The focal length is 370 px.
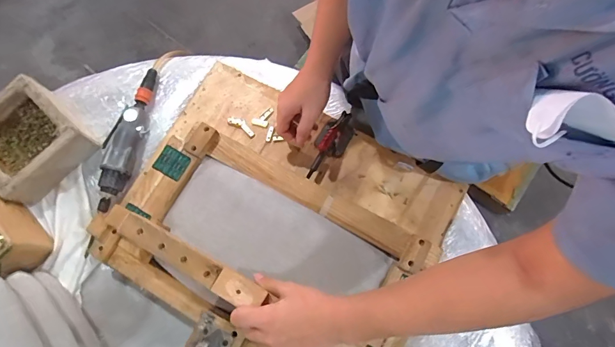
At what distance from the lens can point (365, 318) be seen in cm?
43.5

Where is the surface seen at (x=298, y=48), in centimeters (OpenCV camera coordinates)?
(-4.2, -57.1, 170.8)

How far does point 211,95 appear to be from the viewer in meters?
0.727

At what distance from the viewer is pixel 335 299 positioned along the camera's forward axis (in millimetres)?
465

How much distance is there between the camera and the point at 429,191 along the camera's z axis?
68.2 centimetres

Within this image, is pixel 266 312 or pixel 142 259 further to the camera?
pixel 142 259

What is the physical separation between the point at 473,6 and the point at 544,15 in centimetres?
5.1

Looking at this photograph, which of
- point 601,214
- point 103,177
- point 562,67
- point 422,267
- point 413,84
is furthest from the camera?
point 103,177

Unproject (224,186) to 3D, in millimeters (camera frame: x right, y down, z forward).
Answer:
(-138, 22, 625)

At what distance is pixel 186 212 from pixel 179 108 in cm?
24.3

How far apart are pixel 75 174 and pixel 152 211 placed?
0.207 metres

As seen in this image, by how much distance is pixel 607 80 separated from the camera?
0.732 feet

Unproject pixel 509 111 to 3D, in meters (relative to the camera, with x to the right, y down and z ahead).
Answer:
(0.159, -0.048, 0.294)

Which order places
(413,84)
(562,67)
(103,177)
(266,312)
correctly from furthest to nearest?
(103,177) → (266,312) → (413,84) → (562,67)

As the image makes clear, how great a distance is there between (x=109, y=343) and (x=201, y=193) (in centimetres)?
29.6

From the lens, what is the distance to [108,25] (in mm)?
1643

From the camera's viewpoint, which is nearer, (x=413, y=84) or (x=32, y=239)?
(x=413, y=84)

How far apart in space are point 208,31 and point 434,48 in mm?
1827

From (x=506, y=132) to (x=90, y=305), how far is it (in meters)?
0.692

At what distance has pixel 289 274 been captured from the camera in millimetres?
577

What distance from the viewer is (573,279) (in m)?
0.328

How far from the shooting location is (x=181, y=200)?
62.6 cm
